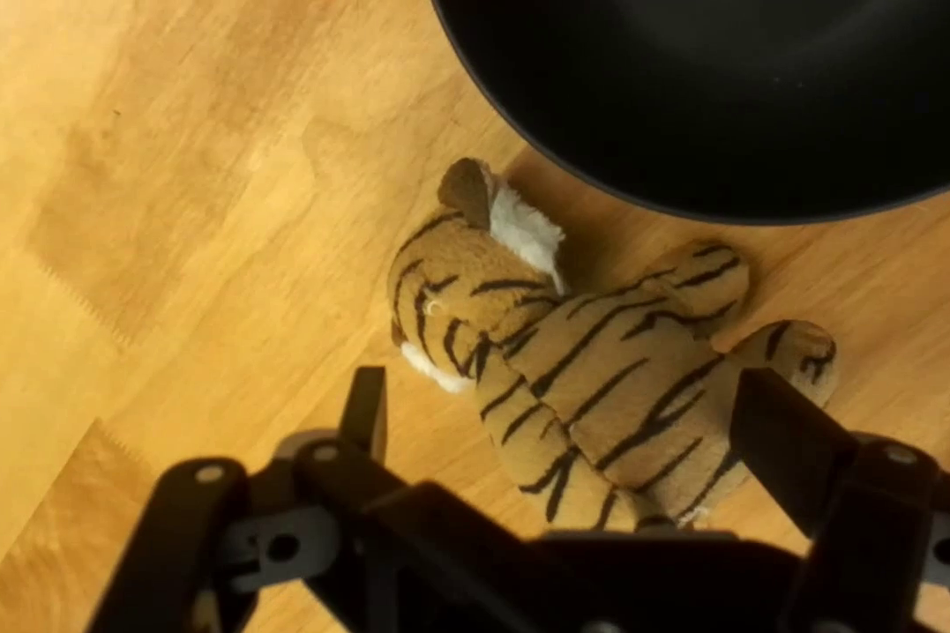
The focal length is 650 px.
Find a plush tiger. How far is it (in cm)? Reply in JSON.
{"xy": [597, 376], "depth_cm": 16.5}
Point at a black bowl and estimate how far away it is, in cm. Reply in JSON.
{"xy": [742, 111], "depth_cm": 19.3}
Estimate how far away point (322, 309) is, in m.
0.266
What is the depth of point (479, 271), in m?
0.182
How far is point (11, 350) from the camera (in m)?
0.319
